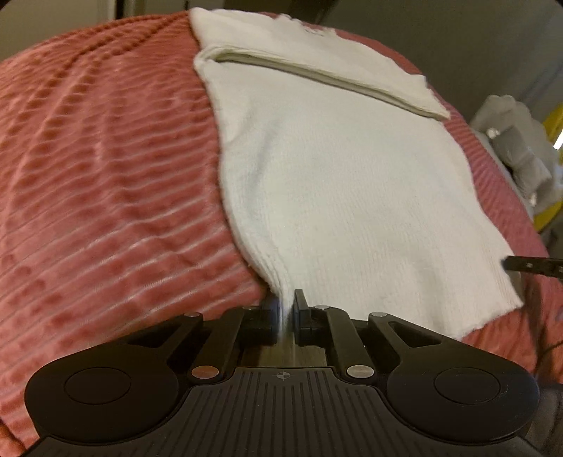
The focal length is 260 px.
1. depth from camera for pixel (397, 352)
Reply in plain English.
Measured from the camera, pixel (397, 352) is 6.7 centimeters away.
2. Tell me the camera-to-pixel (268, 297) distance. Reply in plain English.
Looking through the camera, pixel (268, 297) is about 13.4 centimeters away.
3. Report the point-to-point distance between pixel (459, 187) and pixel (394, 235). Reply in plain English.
The actual distance between pixel (459, 187) and pixel (394, 235) is close to 18.6 centimeters.
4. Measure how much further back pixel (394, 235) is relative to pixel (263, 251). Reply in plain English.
Pixel (394, 235) is more remote from the camera than pixel (263, 251) by 4.2 centimeters.
